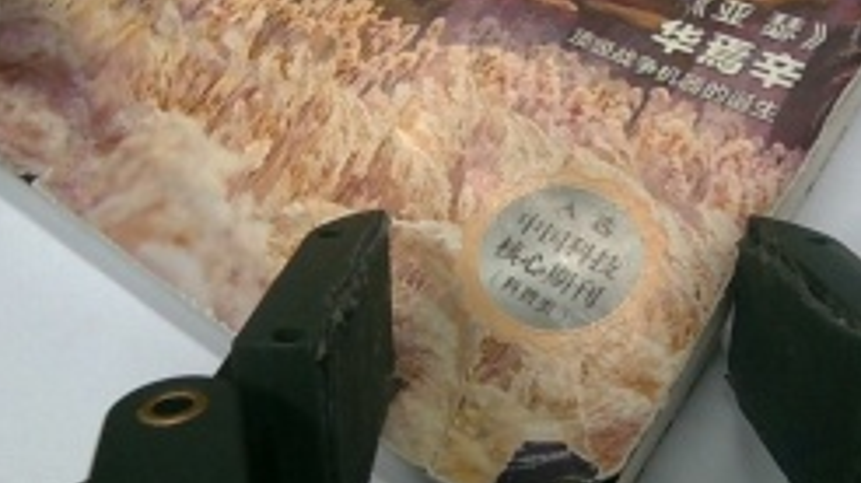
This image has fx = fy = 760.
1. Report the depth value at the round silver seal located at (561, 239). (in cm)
approx. 10.1 cm
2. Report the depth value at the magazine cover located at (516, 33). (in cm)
approx. 12.3 cm
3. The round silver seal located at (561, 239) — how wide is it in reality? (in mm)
approx. 21 mm
